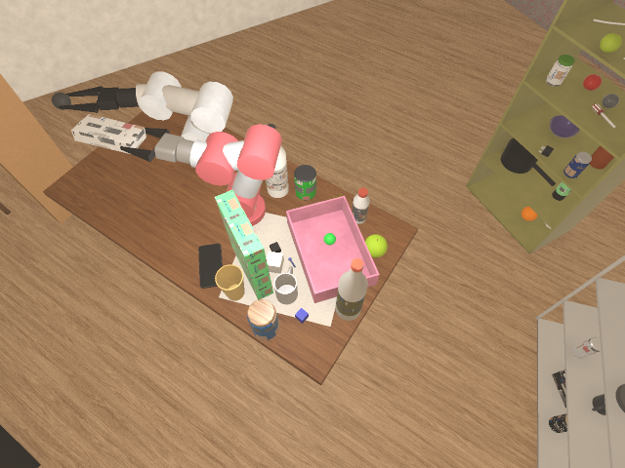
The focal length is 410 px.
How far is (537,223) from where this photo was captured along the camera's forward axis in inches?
89.07

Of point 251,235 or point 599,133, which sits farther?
point 599,133

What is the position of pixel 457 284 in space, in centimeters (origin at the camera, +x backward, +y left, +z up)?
(-209.1, -74.3, -25.8)

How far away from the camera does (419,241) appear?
2220 millimetres

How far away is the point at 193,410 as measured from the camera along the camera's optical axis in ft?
5.862

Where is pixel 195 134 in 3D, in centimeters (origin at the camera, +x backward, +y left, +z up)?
(-134.8, 38.5, 33.1)

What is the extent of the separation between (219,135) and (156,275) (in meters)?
1.225

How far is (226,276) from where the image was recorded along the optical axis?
120.8 cm

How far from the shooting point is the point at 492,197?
92.66 inches

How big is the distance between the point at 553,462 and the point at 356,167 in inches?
67.99

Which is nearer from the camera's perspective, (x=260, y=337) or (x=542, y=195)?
(x=260, y=337)

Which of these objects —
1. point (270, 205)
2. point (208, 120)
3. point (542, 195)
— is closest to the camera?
point (208, 120)

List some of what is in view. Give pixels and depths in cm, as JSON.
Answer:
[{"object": "box", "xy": [108, 133], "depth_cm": 113.5}, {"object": "block", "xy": [274, 261], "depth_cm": 125.0}, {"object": "jar", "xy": [263, 319], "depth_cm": 107.1}, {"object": "phone", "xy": [209, 264], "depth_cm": 129.0}]

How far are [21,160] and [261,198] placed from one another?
1.309m

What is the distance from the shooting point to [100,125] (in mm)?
1151

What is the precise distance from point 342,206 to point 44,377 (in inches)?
62.66

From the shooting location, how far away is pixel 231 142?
112.9 centimetres

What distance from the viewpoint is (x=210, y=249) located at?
131.9cm
